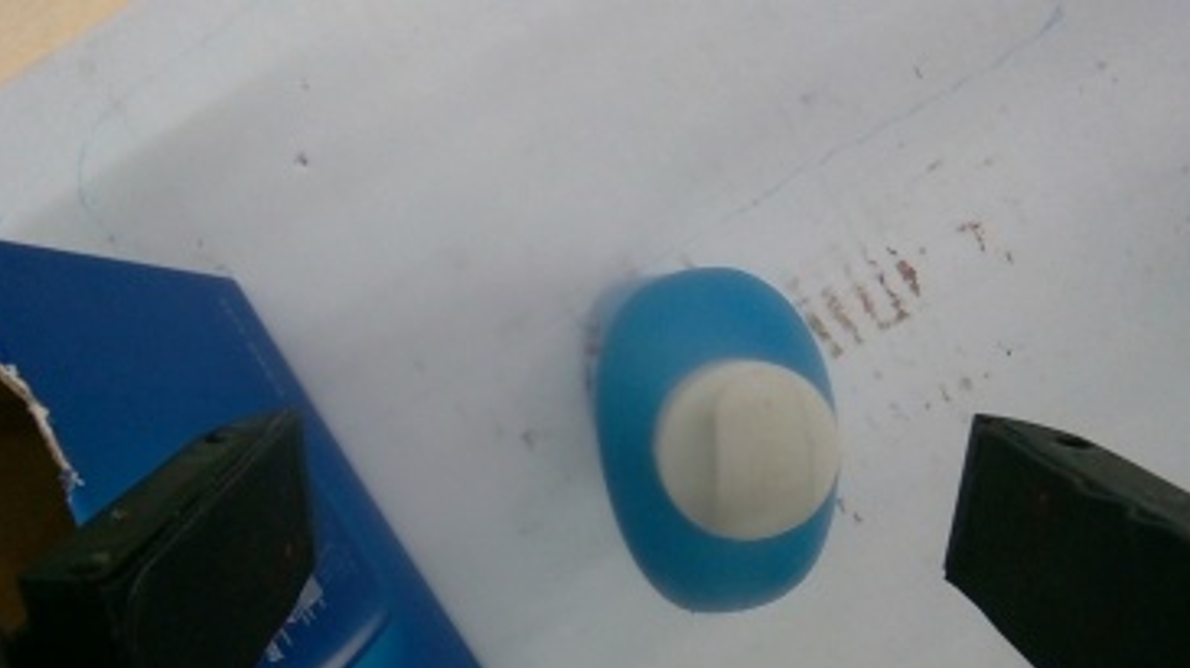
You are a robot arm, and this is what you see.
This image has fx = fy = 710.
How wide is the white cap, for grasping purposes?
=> 3.2 centimeters
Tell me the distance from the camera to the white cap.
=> 11.8 centimeters
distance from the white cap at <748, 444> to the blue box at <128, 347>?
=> 18.3 centimeters
